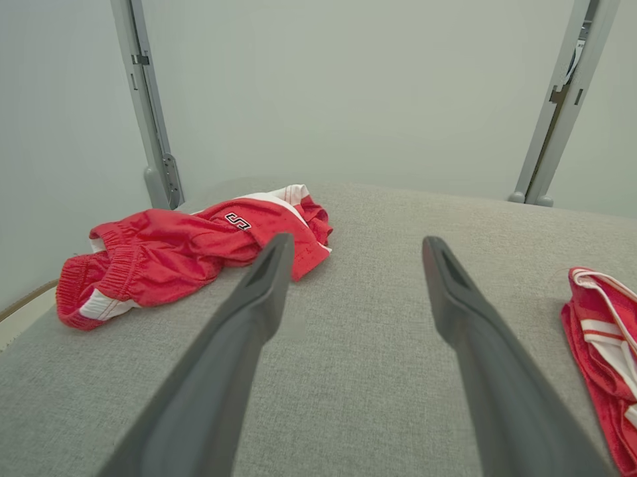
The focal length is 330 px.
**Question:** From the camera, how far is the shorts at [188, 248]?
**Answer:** 30.8cm, roughly.

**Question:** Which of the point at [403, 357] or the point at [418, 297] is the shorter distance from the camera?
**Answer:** The point at [403, 357] is in front.

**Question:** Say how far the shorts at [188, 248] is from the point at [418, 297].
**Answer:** approx 21.3cm

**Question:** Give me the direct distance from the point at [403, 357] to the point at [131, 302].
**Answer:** Straight line: 21.7cm.

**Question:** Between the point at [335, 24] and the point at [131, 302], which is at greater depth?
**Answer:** The more distant is the point at [335, 24].

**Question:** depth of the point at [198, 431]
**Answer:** Maybe 5.7cm.

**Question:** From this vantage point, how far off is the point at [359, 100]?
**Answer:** Depth: 77.2cm.

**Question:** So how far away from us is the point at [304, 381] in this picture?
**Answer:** It's roughly 22.5cm from the lens.

